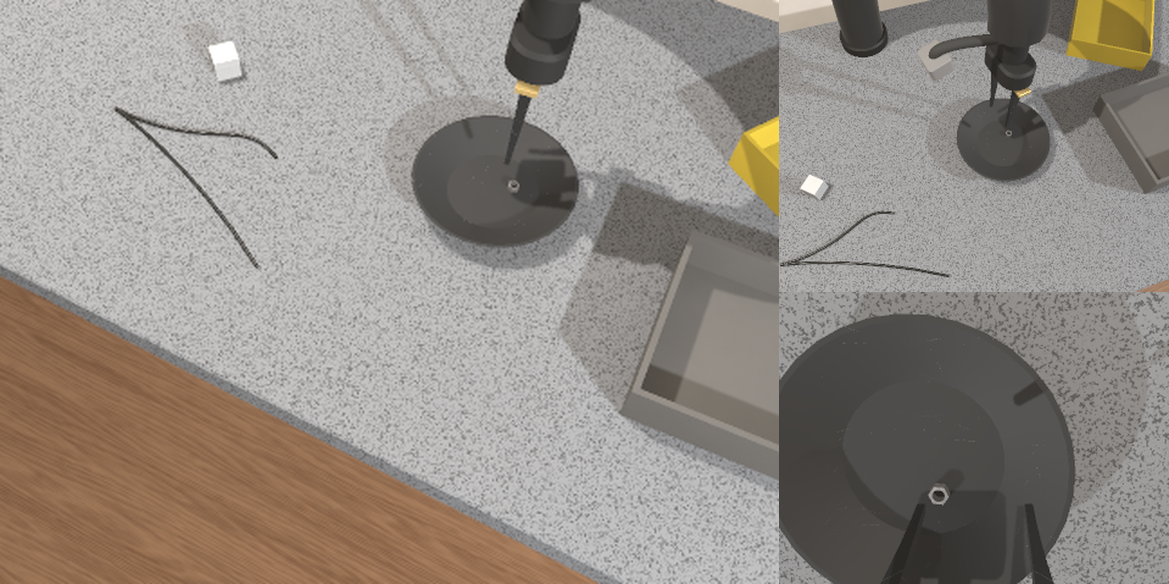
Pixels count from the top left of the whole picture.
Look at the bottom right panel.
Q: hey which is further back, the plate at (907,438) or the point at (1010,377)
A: plate at (907,438)
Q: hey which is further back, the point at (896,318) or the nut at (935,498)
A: nut at (935,498)
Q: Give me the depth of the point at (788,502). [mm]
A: 220
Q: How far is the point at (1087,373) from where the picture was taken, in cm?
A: 20.2
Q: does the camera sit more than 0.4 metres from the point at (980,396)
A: No.
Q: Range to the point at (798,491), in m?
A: 0.221
